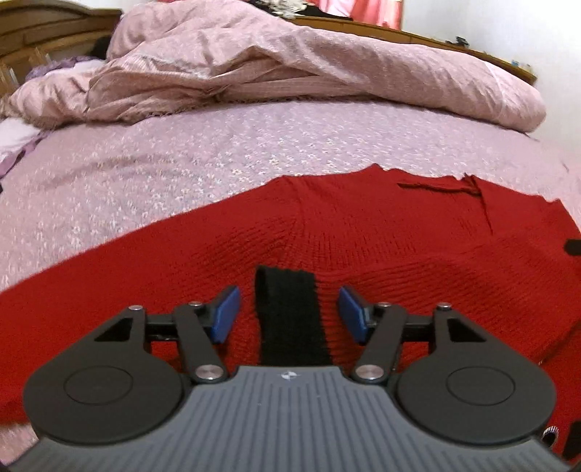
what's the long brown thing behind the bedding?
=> wooden bed frame
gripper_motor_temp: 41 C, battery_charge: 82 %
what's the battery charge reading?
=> 82 %
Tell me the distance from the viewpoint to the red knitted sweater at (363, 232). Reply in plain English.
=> It's about 211 mm away.
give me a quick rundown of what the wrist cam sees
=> A red knitted garment with black trim is spread out over a pale pink, speckled bed cover. A pink blanket is bunched up along the far side, with brown wood behind it. The gripper's two blue-tipped fingers are in the foreground.
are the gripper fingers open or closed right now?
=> They're open, with a gap between the two tips.
